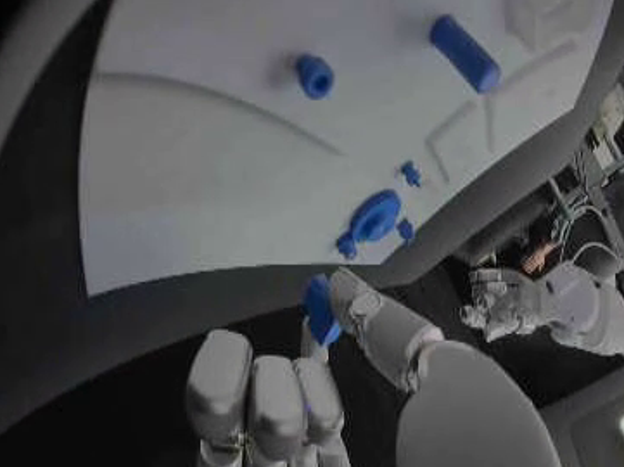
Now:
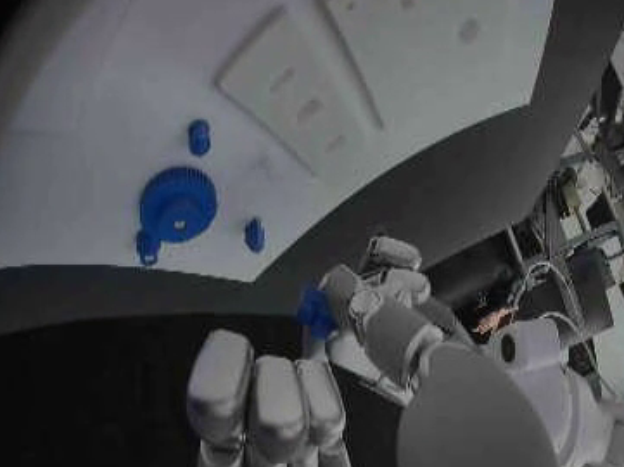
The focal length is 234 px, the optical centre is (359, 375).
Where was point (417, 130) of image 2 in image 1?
[507, 146]
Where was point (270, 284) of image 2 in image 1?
[386, 263]
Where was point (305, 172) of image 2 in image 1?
[443, 184]
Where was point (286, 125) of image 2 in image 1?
[450, 163]
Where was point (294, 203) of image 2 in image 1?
[429, 204]
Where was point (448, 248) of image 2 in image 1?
[505, 206]
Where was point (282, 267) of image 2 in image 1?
[399, 248]
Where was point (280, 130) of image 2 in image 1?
[447, 166]
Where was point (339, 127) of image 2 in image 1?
[473, 158]
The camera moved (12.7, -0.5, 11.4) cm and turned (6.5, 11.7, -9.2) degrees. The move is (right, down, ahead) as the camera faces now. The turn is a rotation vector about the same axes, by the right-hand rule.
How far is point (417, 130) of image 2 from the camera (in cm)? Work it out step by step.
Same point in image 1: (507, 146)
Lens distortion: too large to triangulate
Depth by eye ≈ 16.5 cm
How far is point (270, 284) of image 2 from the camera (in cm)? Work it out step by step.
Same point in image 1: (386, 263)
Lens distortion: too large to triangulate
Depth by eye ≈ 35.1 cm
